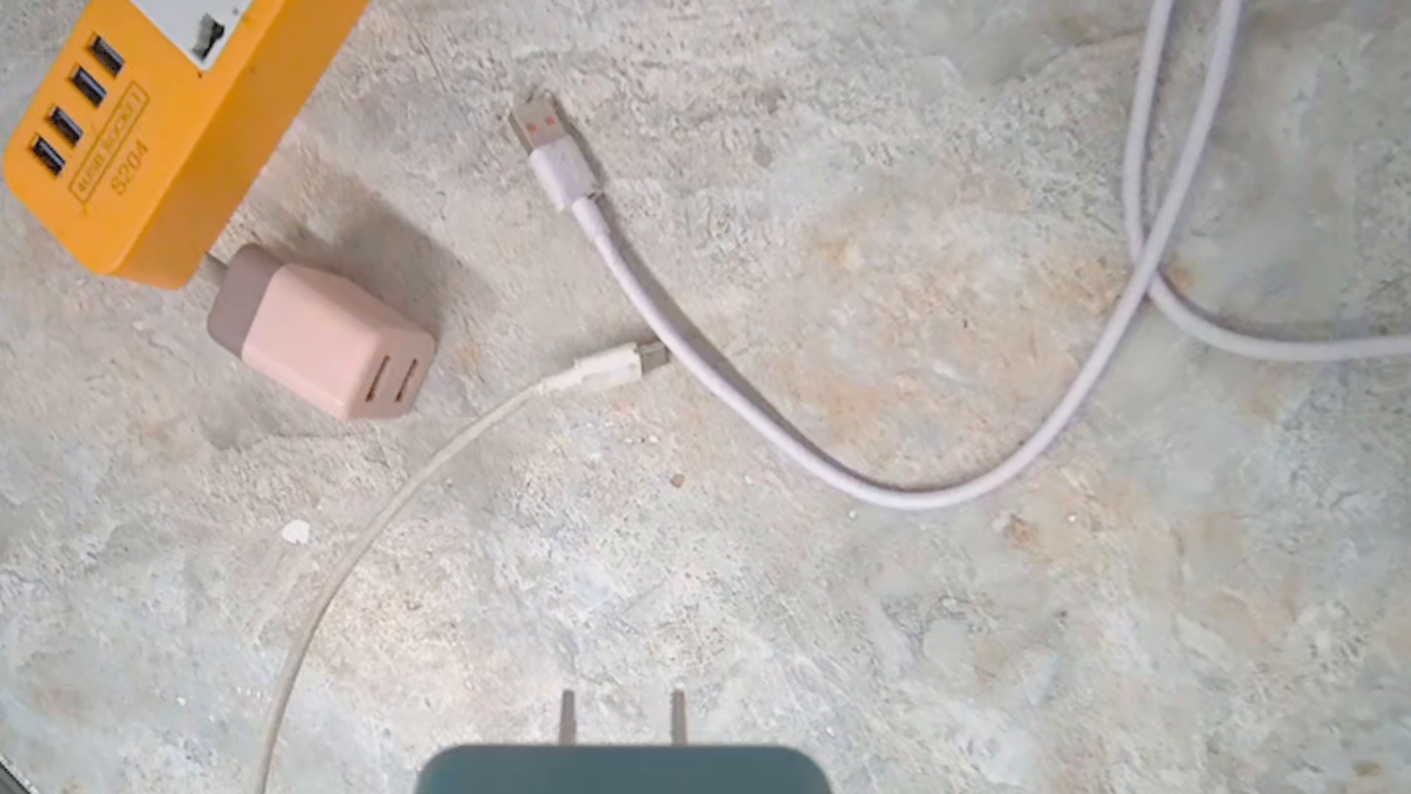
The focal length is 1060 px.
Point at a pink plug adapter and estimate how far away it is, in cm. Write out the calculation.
Position in the image: (301, 320)
Endpoints: (221, 281), (419, 391)
Size in the image = √((419 - 221)² + (391 - 281)²) = 227 px
True size ≈ 5.7 cm
Distance from the camera = focal length · true size / size in the image = 1060 · 5.7 / 227 = 26.6 cm
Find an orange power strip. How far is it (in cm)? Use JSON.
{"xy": [218, 18], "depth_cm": 28.0}
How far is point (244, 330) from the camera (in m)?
0.274
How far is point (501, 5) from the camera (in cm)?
29.2
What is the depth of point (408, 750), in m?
0.316
